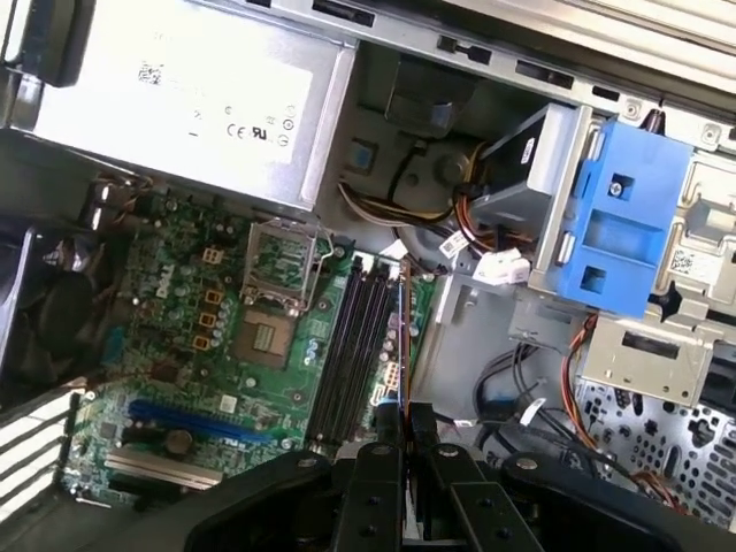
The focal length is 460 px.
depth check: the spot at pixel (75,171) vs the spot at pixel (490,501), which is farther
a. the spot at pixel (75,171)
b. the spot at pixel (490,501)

a.

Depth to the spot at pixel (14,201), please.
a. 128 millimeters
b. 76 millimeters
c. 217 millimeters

c.

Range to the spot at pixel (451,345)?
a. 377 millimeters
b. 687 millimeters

a.

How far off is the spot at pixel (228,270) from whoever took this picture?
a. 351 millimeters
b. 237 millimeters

a.

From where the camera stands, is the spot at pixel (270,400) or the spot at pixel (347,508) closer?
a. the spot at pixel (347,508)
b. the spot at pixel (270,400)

a.

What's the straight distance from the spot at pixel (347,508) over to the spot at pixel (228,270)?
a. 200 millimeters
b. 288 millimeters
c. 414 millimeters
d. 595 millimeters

b.

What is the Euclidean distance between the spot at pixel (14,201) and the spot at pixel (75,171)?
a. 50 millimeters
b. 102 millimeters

a.

